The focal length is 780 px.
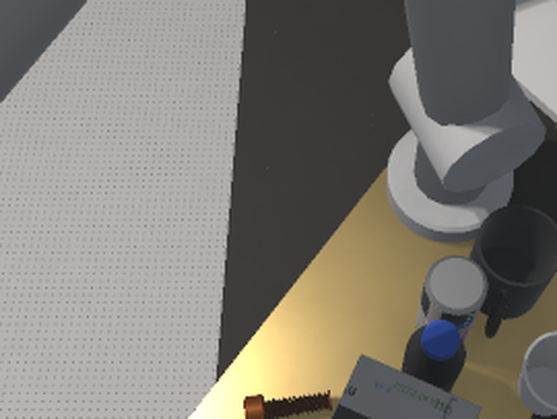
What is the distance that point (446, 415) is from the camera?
54.1 cm

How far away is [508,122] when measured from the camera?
61.7 centimetres

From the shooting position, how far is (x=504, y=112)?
62.2cm

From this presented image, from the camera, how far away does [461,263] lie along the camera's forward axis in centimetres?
64.6

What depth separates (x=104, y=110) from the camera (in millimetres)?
1809

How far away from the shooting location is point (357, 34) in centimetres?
91.7

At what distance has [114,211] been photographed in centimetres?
170.1

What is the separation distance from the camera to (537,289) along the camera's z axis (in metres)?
0.683
